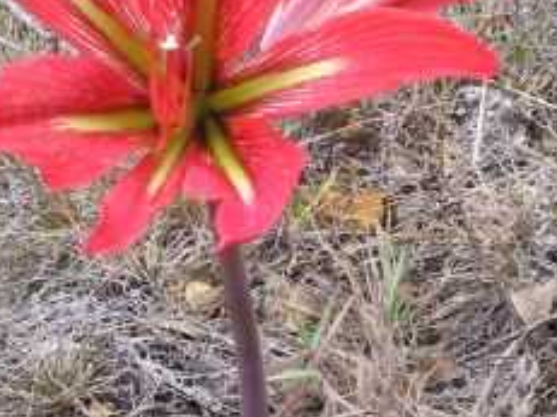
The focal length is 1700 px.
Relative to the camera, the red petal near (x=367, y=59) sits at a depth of 631 mm.
